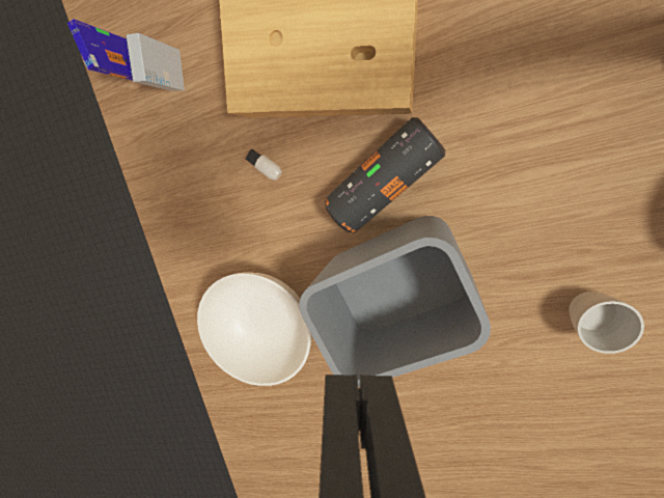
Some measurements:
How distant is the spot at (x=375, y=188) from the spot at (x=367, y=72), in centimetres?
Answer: 11.0
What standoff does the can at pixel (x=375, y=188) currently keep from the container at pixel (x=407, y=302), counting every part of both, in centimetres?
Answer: 1.9
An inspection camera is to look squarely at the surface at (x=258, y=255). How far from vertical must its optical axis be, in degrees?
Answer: 0
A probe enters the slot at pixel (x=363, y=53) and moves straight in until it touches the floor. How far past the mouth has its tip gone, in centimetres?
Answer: 2.4
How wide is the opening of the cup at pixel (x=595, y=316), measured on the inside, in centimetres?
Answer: 5.2
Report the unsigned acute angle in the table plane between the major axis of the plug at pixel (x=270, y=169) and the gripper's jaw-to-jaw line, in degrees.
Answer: 35
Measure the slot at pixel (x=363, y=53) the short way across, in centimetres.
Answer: 1.2
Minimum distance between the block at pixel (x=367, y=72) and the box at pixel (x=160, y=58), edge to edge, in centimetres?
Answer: 9.0
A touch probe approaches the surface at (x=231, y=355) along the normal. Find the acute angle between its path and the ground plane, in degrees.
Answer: 25
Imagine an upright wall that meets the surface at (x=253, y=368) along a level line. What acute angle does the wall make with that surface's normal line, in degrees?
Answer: 66
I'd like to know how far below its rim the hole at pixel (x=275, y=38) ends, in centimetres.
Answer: 0.5
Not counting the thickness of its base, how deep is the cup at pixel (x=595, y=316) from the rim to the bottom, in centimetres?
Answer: 3.7
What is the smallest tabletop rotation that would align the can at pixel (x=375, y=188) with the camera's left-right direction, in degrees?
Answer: 43
